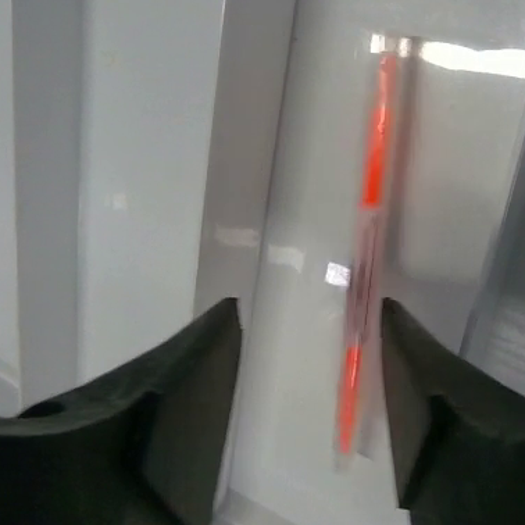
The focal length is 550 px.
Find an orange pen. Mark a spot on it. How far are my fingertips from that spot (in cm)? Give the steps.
Where the fingertips would meet: pixel (308, 313), depth ~ 14.9 cm
Orange pen: pixel (363, 288), depth ~ 19.1 cm
Ahead = object depth - fingertip depth = 19.1 - 14.9 = 4.2 cm
Right of the fingertips ~ 1.7 cm
Down from the fingertips ~ -0.3 cm
Straight-line distance = sqrt(ahead**2 + right**2 + down**2) = sqrt(4.2**2 + 1.7**2 + (-0.3)**2) = 4.5 cm
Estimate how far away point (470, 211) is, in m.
0.17
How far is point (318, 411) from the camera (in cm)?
21.3
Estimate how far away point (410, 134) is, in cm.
17.1
